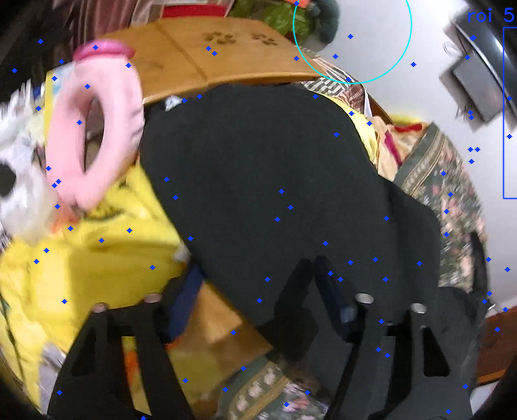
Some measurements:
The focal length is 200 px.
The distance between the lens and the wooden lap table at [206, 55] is 262 mm.
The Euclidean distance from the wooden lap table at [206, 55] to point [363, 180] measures 323 mm.
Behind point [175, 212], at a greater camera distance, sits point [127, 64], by 29 mm.
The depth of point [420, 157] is 322 mm.
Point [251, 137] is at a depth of 142 mm.
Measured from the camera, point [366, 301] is 69 mm away.
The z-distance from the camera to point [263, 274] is 114 mm.
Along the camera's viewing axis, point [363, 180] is 152 mm out.
